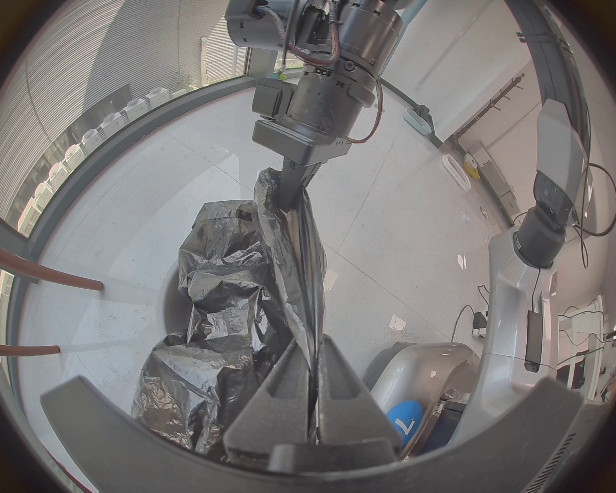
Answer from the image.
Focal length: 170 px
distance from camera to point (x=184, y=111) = 53.4 cm
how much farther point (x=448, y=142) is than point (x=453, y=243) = 82.4 cm
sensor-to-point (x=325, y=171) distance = 67.0 cm
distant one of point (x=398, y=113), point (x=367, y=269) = Point (x=398, y=113)
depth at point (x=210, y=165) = 51.7 cm
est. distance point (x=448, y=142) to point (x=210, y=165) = 278.2 cm
